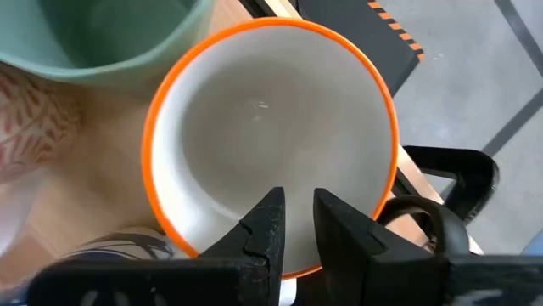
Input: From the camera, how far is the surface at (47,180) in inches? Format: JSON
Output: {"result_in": 6.7}
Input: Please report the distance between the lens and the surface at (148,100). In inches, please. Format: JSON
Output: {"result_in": 7.1}
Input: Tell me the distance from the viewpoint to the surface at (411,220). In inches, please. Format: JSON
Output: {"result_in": 8.7}
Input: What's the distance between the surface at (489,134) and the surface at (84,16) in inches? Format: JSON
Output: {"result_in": 60.6}
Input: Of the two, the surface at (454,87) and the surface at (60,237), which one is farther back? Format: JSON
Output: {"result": "surface at (454,87)"}
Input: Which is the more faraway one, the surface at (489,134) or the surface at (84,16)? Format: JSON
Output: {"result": "surface at (489,134)"}
